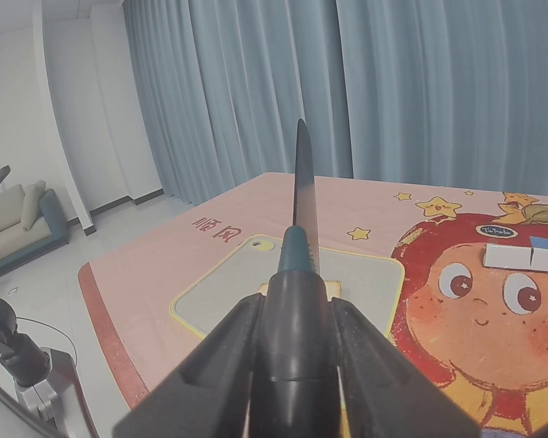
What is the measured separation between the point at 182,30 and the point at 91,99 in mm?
2039

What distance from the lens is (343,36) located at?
0.76 m

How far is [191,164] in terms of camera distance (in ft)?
7.59

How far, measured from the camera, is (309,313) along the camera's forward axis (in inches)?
2.80

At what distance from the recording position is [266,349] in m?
0.07

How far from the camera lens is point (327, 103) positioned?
994 millimetres

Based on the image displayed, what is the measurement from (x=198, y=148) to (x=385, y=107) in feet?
5.59

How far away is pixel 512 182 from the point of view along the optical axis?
0.61m

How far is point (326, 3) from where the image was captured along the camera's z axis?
74.6 cm

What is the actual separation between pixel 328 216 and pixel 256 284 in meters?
0.20

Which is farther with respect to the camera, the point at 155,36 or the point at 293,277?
the point at 155,36

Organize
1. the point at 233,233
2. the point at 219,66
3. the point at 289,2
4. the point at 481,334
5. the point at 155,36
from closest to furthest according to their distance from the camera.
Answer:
the point at 481,334 < the point at 233,233 < the point at 289,2 < the point at 219,66 < the point at 155,36

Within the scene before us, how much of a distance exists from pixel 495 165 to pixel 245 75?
138.9cm

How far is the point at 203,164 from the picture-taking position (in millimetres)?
2138

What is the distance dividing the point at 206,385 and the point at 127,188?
3.92 m

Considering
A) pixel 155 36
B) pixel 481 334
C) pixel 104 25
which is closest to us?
pixel 481 334

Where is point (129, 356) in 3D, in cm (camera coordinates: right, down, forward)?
(-16.8, 16.3, 24.2)

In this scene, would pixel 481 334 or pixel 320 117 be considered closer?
pixel 481 334

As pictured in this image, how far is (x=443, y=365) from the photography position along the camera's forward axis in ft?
0.54

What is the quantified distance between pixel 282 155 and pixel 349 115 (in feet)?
1.81

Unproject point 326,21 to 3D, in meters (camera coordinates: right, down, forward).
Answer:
(0.211, -0.841, 0.787)

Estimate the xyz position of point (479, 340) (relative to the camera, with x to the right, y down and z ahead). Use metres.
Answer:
(0.186, 0.124, 0.167)

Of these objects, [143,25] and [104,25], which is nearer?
[143,25]
